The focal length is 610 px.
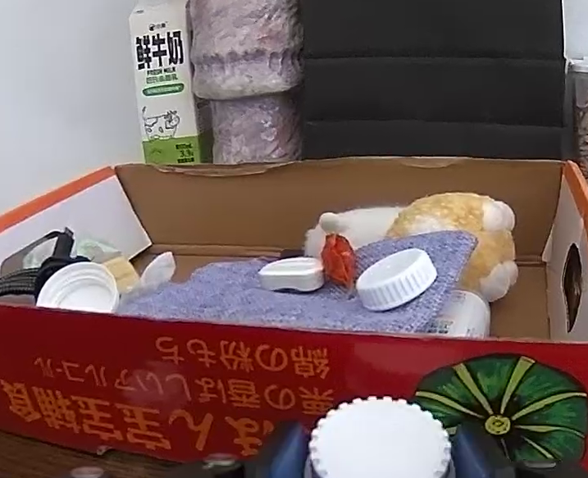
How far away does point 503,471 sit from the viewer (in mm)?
95

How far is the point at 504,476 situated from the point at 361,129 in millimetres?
524

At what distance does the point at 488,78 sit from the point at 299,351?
0.431 m

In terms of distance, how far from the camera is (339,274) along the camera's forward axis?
0.256m

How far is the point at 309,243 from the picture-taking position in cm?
35.9

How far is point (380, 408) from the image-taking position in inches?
5.50

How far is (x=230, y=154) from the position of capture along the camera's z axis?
2.218ft

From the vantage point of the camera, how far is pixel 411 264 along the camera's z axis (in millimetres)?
216

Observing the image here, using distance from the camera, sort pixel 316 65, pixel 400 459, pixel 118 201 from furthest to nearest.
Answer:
1. pixel 316 65
2. pixel 118 201
3. pixel 400 459

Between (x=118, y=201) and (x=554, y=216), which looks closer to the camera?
(x=554, y=216)

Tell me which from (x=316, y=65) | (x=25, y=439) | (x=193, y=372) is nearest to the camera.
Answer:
(x=193, y=372)

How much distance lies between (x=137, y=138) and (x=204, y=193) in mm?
457

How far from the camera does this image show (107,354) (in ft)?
0.675

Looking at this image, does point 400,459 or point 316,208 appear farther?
point 316,208

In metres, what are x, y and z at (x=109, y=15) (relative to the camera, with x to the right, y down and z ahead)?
(-0.269, -0.318, 0.803)

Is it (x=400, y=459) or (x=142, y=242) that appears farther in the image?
(x=142, y=242)

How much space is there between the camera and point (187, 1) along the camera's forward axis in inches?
26.20

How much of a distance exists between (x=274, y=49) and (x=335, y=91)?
0.083 m

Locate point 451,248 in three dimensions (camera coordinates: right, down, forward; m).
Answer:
(0.061, 0.004, 0.230)

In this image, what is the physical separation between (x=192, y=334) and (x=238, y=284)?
96 millimetres

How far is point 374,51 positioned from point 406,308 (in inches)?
16.26

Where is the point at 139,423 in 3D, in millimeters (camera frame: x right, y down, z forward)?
(-59, 67, 215)

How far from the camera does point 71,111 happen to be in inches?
34.84
